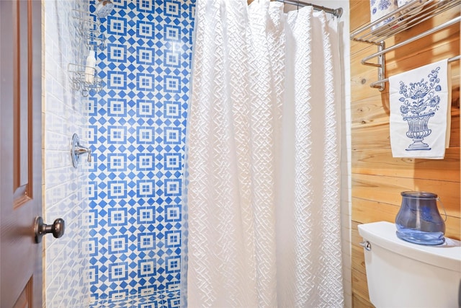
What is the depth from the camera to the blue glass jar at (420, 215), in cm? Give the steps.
Edge pixels: (420, 191), (420, 244)
True size across the line of sight ≈ 19.9 cm
Size in the image = 244 − 191 = 53 px
Focal length ≈ 260 px
Distance = focal length × true size ÷ size in the image = 260 × 19.9 ÷ 53 = 97.6 cm
